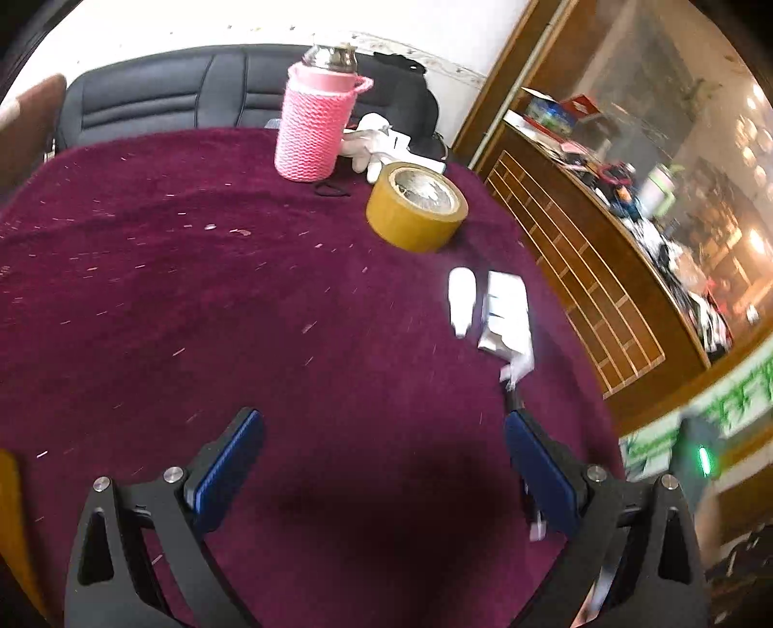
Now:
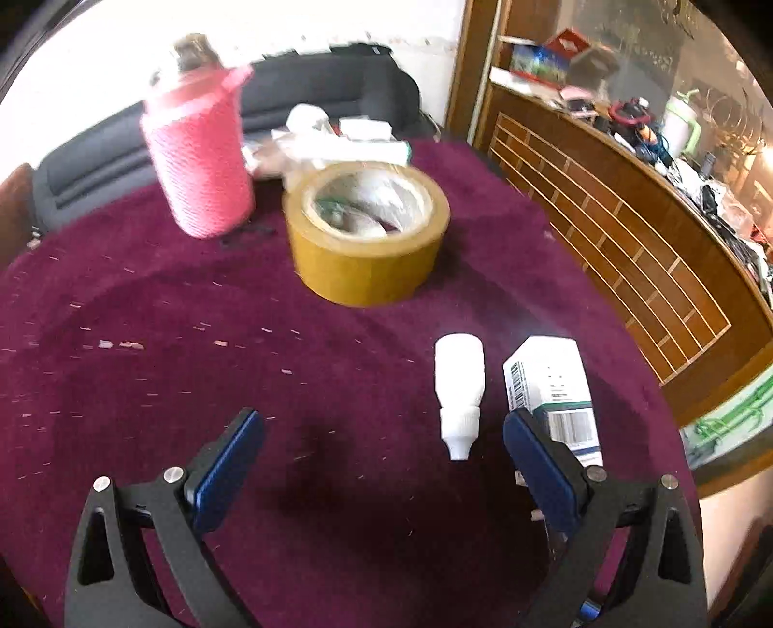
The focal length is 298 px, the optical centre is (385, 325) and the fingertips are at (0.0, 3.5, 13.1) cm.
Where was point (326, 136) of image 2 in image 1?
[391, 140]
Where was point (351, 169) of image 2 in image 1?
[414, 168]
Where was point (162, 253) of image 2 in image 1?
[257, 180]
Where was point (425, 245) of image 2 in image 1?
[454, 222]
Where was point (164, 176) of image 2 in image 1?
[284, 129]
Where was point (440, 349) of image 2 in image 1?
[454, 277]
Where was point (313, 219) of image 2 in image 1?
[394, 188]
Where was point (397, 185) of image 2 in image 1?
[438, 186]
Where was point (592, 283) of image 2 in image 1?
[550, 291]
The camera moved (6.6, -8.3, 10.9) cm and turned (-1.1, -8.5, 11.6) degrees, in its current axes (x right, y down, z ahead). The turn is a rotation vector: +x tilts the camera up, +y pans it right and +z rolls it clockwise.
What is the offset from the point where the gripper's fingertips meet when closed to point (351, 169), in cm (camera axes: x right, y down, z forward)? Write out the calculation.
In image 1: (414, 168)
Lens distortion: noticeable, but triangulation still works here
With the camera's turn undone = (414, 168) rotated by (1.1, 8.5, -11.6) degrees = (426, 151)
Shift in x = 426 - 351 = 75 px
Pixels from centre = 426 - 385 = 41 px
Depth = (focal length × move right - pixels from centre × move ahead) / shift = (298 × 6.6 - 41 × 10.9) / 75 = (1966.8 - 446.9) / 75 = 1519.9 / 75 = 20.3 cm
Right of the camera ≈ -2.6 cm
Down from the camera ≈ -11.9 cm
Offset = (right, down, depth) - fingertips = (-2.6, -11.9, 20.3) - (0.0, 3.5, 13.1) = (-2.6, -15.4, 7.2) cm
Between the fingers? no
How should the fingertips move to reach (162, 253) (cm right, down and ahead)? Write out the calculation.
In image 1: (257, 180)
Lens distortion: too large to triangulate
Depth ≈ 20.6 cm
Right of the camera ≈ -20.0 cm
Down from the camera ≈ -6.5 cm
Offset = (right, down, depth) - fingertips = (-20.0, -6.5, 20.6) - (0.0, 3.5, 13.1) = (-20.0, -10.0, 7.5) cm
Between the fingers? no
